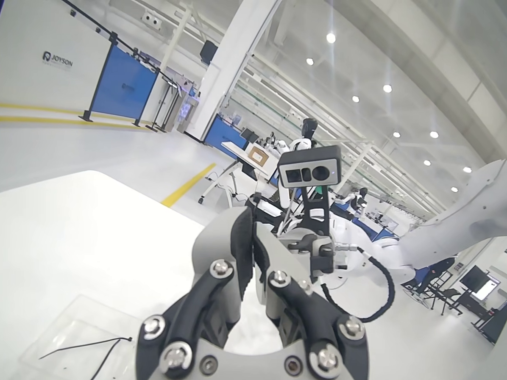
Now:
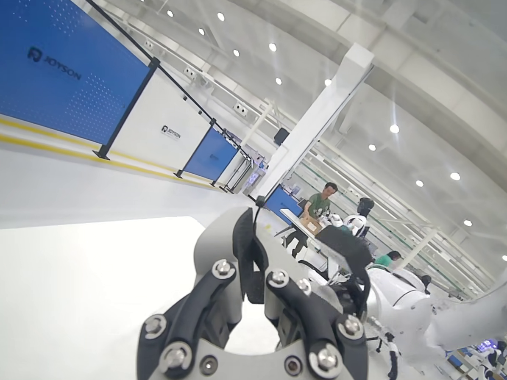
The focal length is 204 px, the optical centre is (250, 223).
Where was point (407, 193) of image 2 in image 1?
[344, 109]
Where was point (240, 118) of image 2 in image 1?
[154, 32]
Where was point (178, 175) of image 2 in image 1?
[85, 118]
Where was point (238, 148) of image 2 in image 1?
[157, 72]
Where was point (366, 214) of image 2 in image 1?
[310, 137]
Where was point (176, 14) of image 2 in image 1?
out of view
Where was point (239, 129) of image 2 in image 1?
[155, 48]
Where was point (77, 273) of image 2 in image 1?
out of view
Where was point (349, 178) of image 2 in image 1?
[289, 99]
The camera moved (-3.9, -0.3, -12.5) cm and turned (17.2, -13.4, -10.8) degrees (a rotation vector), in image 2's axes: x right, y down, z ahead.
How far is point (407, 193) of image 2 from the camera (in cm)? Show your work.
Match in image 1: (344, 109)
Lens distortion: small
Without the rotation = (344, 109) rotated by (-17.2, 13.4, 10.8) degrees = (411, 193)
Shift in x = 411 - 407 = 4 px, too small to triangulate
Depth ≈ 539.5 cm
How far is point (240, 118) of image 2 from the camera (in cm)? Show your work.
Match in image 1: (154, 32)
Lens distortion: too large to triangulate
Depth ≈ 563.4 cm
